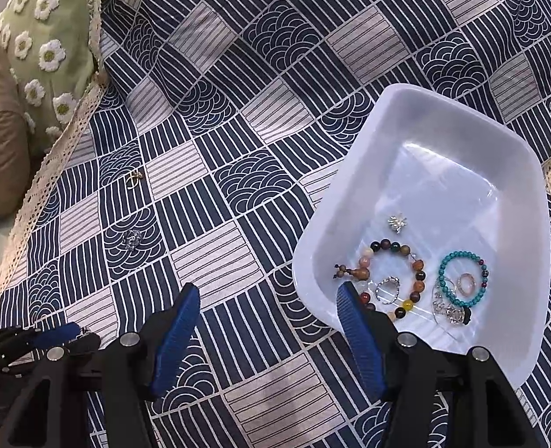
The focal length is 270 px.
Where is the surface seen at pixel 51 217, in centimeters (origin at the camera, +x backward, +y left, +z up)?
(-29.9, 32.6, 0.7)

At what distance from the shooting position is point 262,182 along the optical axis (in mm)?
293

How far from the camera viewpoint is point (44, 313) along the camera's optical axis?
223 mm

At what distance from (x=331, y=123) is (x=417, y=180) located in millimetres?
128

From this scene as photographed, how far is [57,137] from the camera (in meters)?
0.313

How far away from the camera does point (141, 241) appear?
267 mm

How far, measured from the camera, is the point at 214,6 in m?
0.249

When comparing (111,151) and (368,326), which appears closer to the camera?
(368,326)

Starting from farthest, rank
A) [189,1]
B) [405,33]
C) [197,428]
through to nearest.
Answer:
[189,1] → [405,33] → [197,428]

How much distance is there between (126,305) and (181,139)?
22.9 cm

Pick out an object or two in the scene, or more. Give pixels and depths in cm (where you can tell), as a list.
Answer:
- turquoise bracelet (462, 279)
- brown beaded bracelet (418, 276)
- green daisy pillow (43, 36)
- white tray (422, 108): 26.7 cm

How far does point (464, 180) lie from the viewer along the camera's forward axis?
0.269m

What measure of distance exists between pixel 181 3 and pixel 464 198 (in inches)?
16.48

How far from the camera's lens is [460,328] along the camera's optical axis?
19.1 centimetres

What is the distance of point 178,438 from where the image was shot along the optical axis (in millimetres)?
165

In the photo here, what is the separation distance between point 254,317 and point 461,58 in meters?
0.347

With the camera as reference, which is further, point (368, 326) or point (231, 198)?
point (231, 198)

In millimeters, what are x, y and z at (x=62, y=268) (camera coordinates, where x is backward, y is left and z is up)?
(-252, 256, -56)
